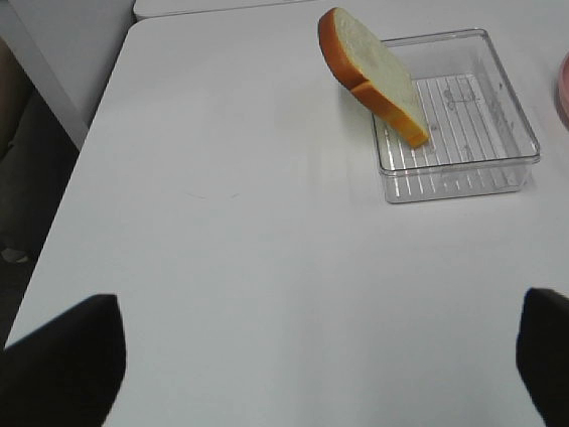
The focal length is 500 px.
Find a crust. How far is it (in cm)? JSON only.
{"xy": [334, 53], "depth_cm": 41.8}
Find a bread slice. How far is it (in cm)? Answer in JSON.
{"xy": [361, 61], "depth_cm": 43.3}
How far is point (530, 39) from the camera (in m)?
0.58
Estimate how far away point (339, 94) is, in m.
0.55
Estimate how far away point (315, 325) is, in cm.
38.0
